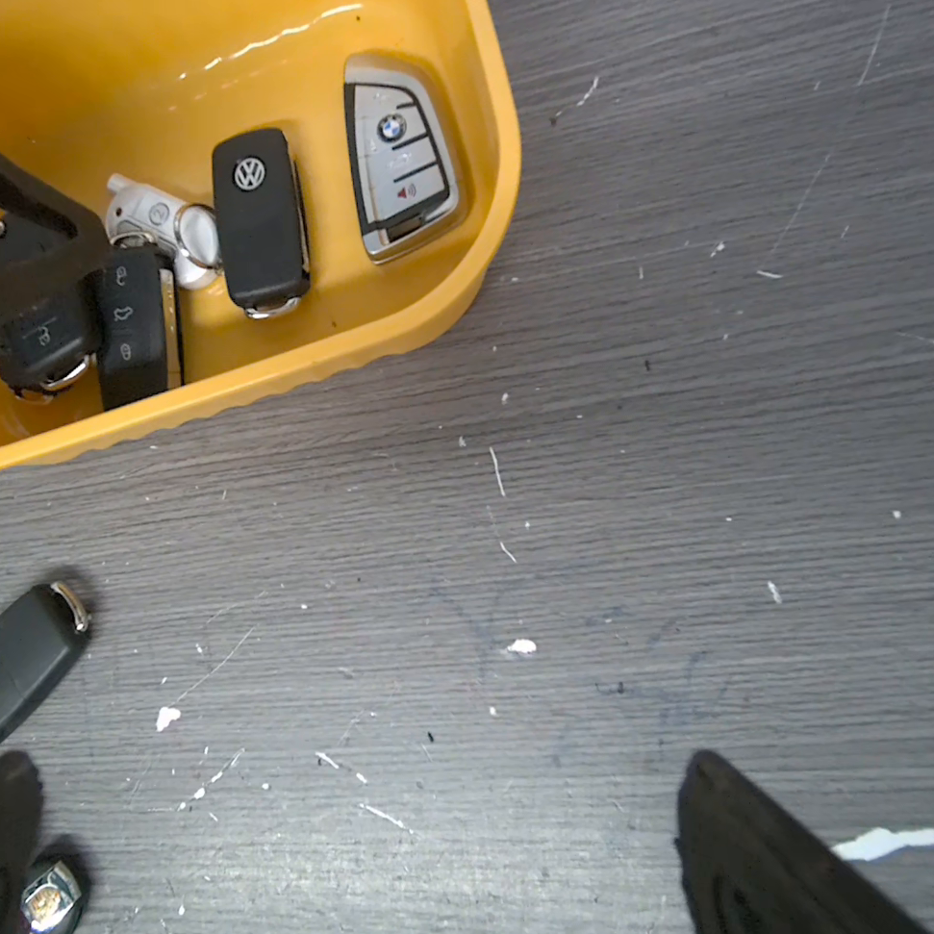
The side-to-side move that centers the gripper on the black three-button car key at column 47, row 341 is 5 in left.
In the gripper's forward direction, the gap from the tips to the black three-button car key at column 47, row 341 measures 6 in.
